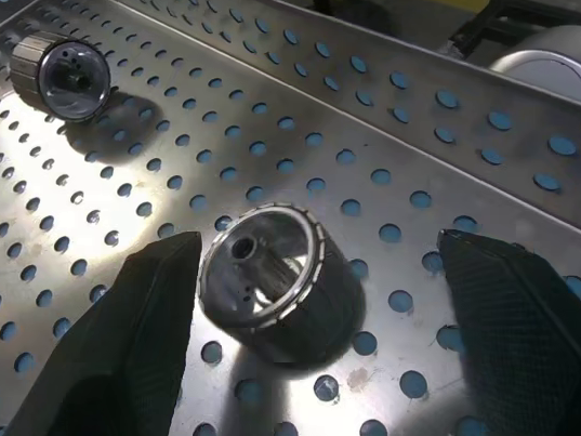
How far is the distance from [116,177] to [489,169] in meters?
0.134

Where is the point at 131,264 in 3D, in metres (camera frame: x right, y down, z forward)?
(-0.031, 0.009, 0.081)

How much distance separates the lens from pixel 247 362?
11.5cm

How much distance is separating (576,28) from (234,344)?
0.941 ft

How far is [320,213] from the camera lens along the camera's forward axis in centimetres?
13.6

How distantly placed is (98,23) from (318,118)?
15.7 cm

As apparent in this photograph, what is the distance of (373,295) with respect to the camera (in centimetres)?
11.6

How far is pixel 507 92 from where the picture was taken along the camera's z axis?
4.29 inches

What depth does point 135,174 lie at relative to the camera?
0.163m

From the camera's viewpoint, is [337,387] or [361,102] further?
[361,102]

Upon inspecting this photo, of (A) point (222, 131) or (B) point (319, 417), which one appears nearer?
(B) point (319, 417)

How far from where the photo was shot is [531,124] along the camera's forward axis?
0.110 metres

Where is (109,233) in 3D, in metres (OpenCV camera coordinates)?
(-0.067, 0.006, 0.153)

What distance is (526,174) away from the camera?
0.120m

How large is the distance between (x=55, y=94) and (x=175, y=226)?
0.089 metres

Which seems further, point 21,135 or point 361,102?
point 21,135

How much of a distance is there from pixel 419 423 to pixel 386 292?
32mm

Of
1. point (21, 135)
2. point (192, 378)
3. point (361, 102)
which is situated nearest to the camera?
point (192, 378)

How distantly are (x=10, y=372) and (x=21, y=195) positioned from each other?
0.259ft

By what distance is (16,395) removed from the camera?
0.126 m

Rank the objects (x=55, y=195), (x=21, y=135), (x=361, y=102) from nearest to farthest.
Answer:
(x=361, y=102)
(x=55, y=195)
(x=21, y=135)

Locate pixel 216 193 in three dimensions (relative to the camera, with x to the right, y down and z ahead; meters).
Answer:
(-0.026, -0.009, 0.149)

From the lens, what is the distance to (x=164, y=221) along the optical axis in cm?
14.8
